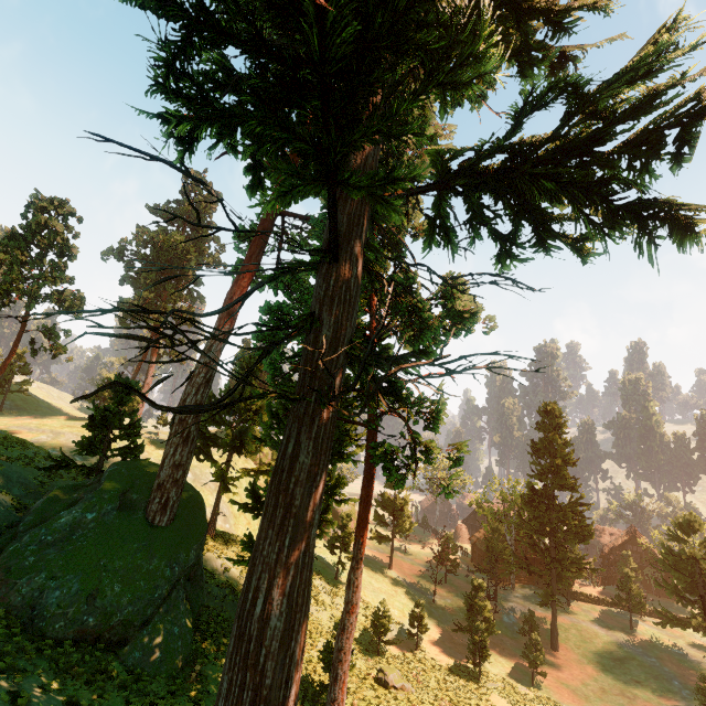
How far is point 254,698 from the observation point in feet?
23.1

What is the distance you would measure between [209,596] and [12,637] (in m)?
11.1

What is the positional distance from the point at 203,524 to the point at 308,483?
15.5 meters

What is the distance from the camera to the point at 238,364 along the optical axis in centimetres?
3152

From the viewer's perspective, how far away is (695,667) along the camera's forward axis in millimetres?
33656

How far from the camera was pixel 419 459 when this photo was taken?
1406cm

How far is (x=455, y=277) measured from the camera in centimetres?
1109

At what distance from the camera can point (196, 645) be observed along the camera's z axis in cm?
1680

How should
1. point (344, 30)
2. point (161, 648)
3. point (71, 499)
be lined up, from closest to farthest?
point (344, 30), point (161, 648), point (71, 499)

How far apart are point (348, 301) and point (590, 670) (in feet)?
146

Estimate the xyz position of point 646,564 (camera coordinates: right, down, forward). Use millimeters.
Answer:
(44972, 32316, 54000)

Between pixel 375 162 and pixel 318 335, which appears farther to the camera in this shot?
pixel 375 162

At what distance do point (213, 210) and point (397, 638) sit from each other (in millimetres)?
63396

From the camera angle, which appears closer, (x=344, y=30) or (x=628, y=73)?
(x=344, y=30)

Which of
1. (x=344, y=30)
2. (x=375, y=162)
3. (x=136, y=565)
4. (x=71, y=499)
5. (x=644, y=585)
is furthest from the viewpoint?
(x=644, y=585)

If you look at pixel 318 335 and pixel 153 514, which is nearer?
pixel 318 335

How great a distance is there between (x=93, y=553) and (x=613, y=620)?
54590mm

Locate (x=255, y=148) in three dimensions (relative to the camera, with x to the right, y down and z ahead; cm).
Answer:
(-230, -483, 833)

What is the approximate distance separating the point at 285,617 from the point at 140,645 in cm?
1208

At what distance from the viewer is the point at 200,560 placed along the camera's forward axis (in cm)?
2003

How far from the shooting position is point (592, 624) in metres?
40.0

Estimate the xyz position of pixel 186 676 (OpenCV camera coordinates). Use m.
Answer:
(-7.07, 13.78, 15.02)

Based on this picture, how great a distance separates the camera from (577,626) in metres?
39.4
